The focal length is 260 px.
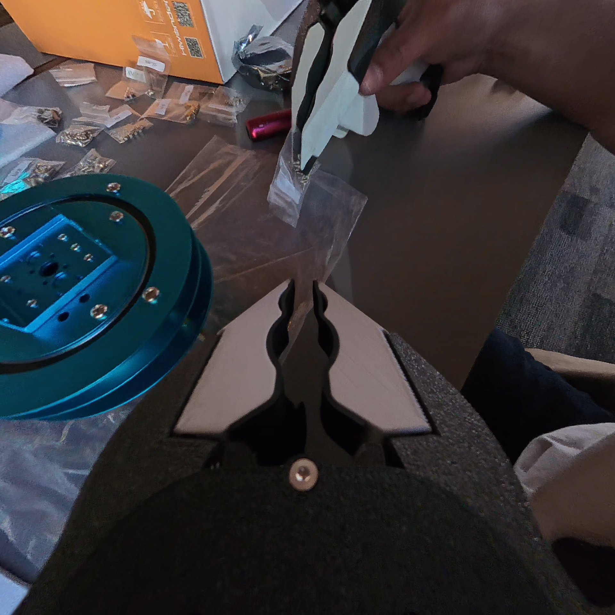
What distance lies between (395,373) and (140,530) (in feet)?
0.223

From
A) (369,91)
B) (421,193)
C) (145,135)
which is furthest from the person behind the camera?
(145,135)

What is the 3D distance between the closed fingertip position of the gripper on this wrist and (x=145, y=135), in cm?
26.4

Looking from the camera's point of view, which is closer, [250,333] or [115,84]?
[250,333]

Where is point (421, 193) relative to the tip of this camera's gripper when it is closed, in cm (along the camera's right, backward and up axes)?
(10.0, -7.4, 8.6)

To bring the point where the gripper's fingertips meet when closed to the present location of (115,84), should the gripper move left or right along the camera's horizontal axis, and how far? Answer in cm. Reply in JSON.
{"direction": "left", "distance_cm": 22.8}

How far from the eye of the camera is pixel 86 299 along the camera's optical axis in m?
0.109

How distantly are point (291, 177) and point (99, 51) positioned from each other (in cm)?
34.3

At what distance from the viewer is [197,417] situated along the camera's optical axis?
0.217ft

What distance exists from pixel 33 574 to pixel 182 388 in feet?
0.515

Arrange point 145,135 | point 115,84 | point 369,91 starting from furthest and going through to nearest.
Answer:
1. point 115,84
2. point 145,135
3. point 369,91

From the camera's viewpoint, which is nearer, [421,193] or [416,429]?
[416,429]

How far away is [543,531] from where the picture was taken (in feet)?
0.635

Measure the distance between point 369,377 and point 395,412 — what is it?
0.012 m

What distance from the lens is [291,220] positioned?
213 millimetres

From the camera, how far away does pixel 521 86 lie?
9.64 inches

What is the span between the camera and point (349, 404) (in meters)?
0.070

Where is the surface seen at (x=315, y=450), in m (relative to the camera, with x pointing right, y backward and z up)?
(0.005, -0.148, -0.082)

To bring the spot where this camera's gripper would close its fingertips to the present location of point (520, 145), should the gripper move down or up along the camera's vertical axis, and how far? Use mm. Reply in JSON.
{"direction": "up", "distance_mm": 141}

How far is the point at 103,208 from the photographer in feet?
0.417

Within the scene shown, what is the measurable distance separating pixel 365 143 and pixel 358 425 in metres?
0.273

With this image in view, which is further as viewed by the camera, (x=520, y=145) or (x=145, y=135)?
(x=145, y=135)

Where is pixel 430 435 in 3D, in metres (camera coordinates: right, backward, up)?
(0.030, -0.063, -0.031)

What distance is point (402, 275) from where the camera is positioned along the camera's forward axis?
193mm

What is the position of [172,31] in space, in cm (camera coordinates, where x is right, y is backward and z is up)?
(-14.0, -26.8, 28.7)

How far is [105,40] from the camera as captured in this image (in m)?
0.301

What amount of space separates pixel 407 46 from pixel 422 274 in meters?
0.156
